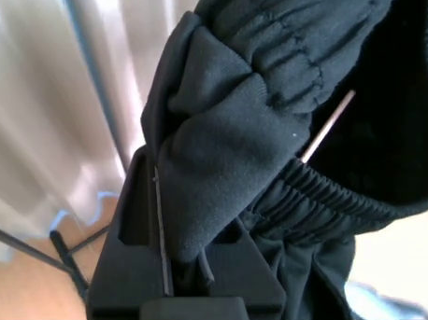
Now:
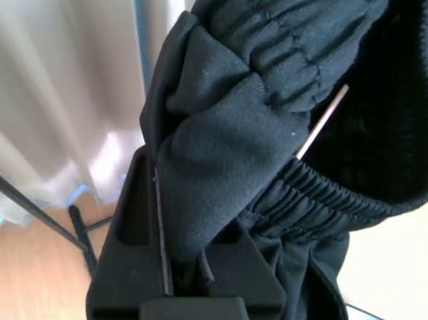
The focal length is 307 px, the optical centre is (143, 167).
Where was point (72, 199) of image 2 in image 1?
[52, 226]
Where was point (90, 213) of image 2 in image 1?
[72, 235]
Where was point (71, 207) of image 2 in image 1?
[52, 233]
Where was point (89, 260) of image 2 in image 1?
[77, 282]
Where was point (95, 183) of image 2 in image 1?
[74, 207]
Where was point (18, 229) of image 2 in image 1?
[1, 265]
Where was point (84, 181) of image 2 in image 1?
[62, 207]
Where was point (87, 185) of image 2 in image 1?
[66, 210]
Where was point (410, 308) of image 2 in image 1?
[389, 274]
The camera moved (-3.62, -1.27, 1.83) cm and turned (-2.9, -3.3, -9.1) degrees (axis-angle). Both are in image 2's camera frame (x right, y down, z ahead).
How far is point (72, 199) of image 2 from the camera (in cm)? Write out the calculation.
In image 1: (52, 226)
Lens distortion: small
With the camera's turn undone = (52, 226) rotated by (2.9, 3.3, 9.1) degrees = (65, 196)
Parallax in x = 65 - 72 = -7 px, too small to triangulate
Estimated depth ≈ 137.7 cm
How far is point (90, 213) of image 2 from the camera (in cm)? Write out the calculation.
In image 1: (72, 235)
Lens distortion: small
With the camera's turn undone = (72, 235) rotated by (2.9, 3.3, 9.1) degrees = (82, 208)
Parallax in x = 82 - 90 = -8 px, too small to triangulate
Estimated depth ≈ 135.6 cm
